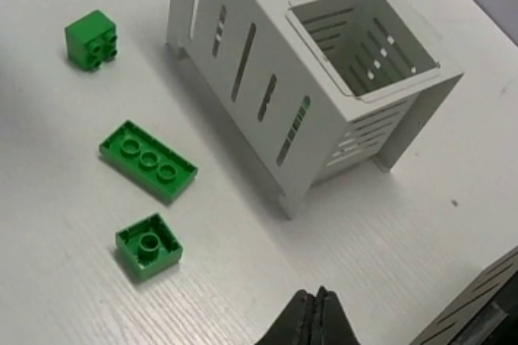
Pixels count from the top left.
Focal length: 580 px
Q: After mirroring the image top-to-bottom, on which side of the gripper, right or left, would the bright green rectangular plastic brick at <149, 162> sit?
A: Left.
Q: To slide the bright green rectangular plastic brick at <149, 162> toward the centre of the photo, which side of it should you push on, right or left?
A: Left.
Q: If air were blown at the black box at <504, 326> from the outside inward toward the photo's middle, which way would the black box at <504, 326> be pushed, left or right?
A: Left.
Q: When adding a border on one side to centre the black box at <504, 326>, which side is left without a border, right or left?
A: Left.
